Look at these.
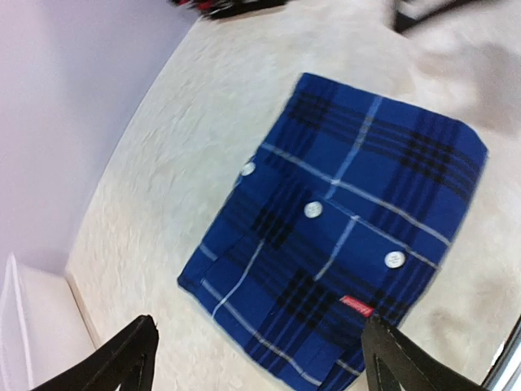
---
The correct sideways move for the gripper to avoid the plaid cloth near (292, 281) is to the left.
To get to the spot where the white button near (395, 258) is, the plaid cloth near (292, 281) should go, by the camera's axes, 73 mm right, 24 mm up and 33 mm back.
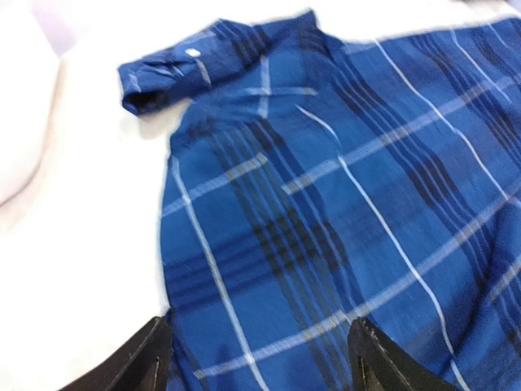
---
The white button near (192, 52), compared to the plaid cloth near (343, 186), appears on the left side in the image.
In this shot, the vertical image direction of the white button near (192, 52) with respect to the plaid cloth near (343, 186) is up.
